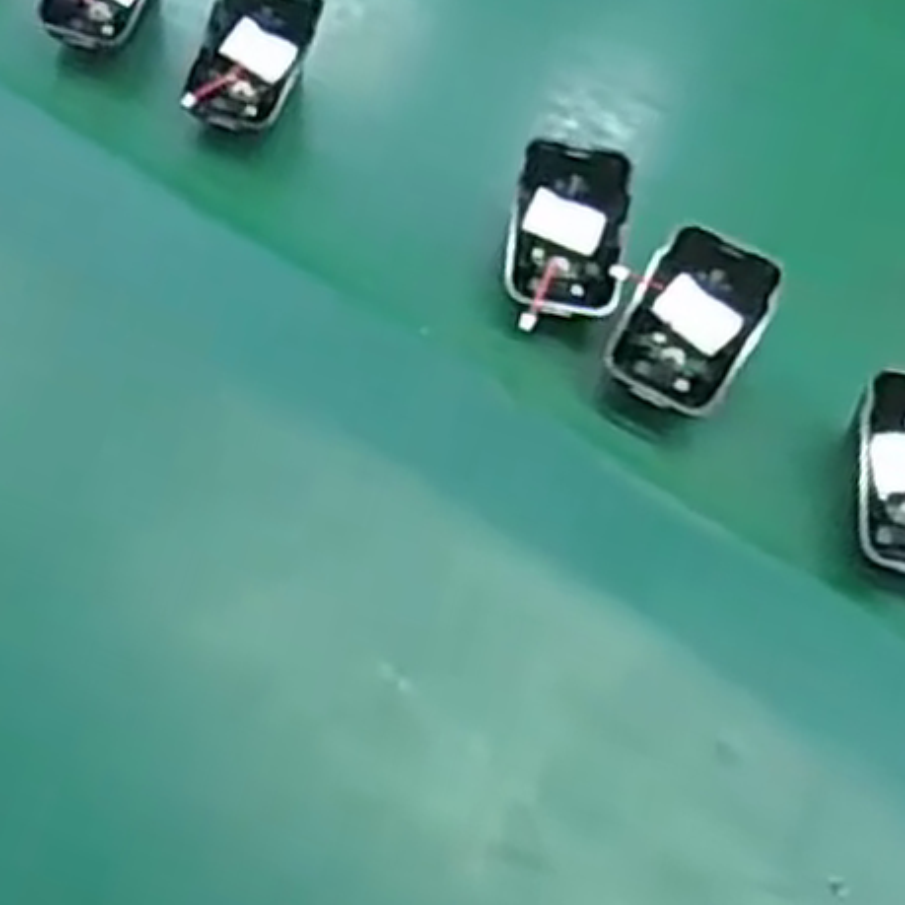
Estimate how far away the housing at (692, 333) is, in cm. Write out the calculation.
Endpoints: (732, 241), (650, 405)
True size ≈ 6.7 cm
Size in the image = √((732 − 650)² + (405 − 241)²) = 183 px
Focal length ≈ 1400 px
Depth = focal length × true size ÷ size in the image = 1400 × 6.7 ÷ 183 = 51.3 cm
